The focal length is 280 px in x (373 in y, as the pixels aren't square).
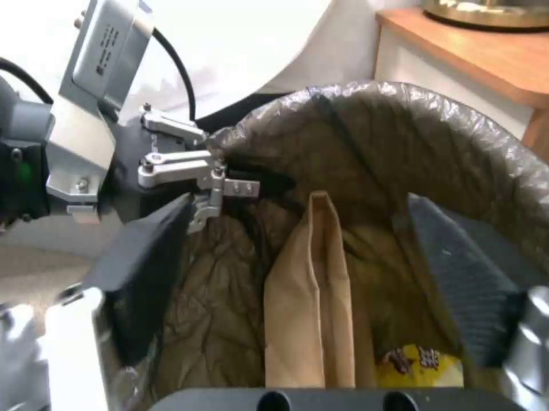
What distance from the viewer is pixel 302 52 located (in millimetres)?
571

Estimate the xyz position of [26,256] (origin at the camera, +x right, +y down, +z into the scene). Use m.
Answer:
(-0.686, 0.108, 0.760)

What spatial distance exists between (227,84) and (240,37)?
0.224 feet

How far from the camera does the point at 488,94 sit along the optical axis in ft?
1.092

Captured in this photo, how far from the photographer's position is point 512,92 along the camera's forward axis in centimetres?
29.3

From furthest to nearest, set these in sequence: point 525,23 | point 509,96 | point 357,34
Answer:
point 357,34 > point 525,23 > point 509,96

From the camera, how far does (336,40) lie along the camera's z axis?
58.3 cm

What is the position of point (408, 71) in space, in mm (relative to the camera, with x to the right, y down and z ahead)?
(235, -175, 486)

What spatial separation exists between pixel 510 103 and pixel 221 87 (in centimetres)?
44.0

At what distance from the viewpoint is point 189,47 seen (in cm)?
50.5

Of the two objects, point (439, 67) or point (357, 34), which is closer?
point (439, 67)

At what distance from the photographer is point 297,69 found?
58.5 centimetres

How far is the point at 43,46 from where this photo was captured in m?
0.531

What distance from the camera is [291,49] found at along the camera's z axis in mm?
507

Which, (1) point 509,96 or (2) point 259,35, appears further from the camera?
(2) point 259,35

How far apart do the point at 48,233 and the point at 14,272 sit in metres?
0.118

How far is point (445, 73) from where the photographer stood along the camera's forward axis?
1.312ft

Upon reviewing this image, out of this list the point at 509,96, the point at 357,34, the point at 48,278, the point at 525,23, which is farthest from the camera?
the point at 48,278

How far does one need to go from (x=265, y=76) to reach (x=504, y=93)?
362 millimetres

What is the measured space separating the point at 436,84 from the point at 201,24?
0.399 meters

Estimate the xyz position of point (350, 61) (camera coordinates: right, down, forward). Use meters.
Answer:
(0.166, -0.234, 0.608)

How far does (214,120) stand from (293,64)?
18.8 centimetres

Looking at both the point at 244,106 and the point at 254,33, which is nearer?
the point at 254,33
